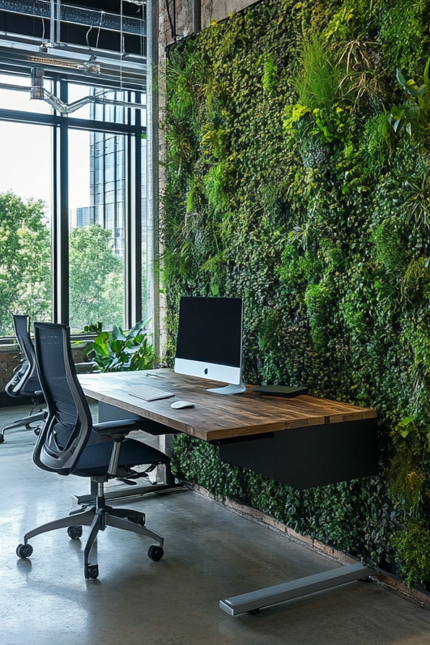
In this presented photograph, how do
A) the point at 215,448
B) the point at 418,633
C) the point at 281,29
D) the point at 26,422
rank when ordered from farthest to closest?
the point at 26,422, the point at 215,448, the point at 281,29, the point at 418,633

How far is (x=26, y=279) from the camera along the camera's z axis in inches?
318

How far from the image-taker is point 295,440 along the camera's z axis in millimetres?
3225

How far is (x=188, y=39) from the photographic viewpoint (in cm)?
458

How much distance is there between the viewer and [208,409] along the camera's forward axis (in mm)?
3378

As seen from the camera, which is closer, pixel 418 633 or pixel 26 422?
pixel 418 633

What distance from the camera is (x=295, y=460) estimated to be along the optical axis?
3.24m

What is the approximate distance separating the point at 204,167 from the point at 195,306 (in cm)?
102

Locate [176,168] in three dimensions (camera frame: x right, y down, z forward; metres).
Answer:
(-0.26, -1.05, 4.74)

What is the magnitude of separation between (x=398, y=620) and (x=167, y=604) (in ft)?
3.21

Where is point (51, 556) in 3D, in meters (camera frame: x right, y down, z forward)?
(-0.85, 1.20, 3.77)

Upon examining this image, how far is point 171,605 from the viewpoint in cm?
325

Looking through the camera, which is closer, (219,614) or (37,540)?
(219,614)

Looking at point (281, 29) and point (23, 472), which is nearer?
point (281, 29)

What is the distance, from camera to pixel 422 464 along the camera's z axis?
3.17 m

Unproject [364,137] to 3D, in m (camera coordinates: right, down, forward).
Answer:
(0.69, -0.86, 3.27)

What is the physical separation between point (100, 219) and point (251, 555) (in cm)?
562

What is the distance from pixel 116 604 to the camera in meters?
3.25

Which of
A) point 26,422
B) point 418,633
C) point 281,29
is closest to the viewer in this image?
point 418,633

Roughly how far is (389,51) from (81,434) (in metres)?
2.27

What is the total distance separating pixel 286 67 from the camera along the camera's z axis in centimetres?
376

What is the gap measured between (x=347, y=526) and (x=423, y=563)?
480 millimetres

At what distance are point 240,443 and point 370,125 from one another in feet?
5.31
